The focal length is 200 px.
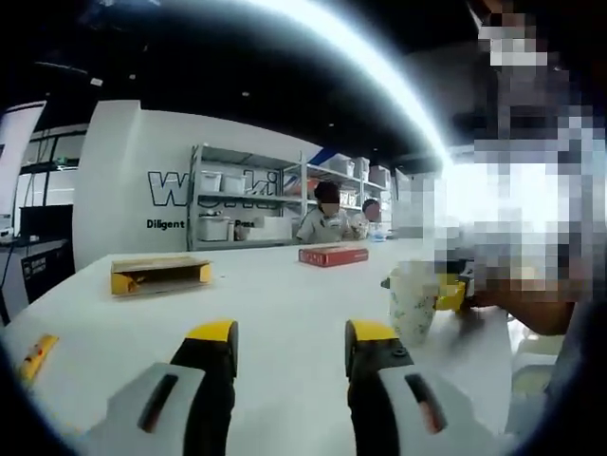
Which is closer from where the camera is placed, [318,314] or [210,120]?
[318,314]

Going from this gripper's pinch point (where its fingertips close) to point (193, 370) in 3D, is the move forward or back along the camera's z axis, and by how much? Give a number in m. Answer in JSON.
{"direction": "back", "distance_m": 0.073}

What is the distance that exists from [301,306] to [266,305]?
0.060m

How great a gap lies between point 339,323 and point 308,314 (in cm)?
5.4

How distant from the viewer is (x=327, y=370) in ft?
0.507

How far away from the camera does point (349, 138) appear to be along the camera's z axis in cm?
355.3

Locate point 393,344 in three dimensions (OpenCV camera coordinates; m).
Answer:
(0.044, 0.053, 0.073)

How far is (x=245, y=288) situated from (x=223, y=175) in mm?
2076

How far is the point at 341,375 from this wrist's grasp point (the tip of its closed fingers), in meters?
0.096

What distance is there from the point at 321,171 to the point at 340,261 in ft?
9.055

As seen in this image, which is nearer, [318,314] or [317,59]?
[318,314]

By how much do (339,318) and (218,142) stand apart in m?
3.008

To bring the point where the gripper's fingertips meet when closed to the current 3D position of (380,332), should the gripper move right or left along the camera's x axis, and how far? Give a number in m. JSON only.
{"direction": "right", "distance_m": 0.044}

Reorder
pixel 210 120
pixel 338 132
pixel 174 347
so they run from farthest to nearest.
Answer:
pixel 338 132 > pixel 210 120 > pixel 174 347

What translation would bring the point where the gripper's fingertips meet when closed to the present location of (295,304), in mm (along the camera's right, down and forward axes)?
(0, 81, 210)

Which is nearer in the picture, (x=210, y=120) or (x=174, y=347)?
(x=174, y=347)

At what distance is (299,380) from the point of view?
0.460ft

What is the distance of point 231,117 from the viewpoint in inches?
104.22

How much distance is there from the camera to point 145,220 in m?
2.011

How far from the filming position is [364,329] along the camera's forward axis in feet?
0.286

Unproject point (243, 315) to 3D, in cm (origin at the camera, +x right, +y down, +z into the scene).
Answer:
(-8.2, 13.2, 27.9)

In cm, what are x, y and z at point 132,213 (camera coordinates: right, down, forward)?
(-207.6, -20.8, 187.5)

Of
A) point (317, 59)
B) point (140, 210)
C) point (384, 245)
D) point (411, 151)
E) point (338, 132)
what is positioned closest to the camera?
point (384, 245)

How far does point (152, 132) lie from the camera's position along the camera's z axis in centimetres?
195.5

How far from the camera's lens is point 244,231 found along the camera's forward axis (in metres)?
2.309

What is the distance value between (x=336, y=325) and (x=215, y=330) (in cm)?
20.3

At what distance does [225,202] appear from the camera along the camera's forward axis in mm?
2697
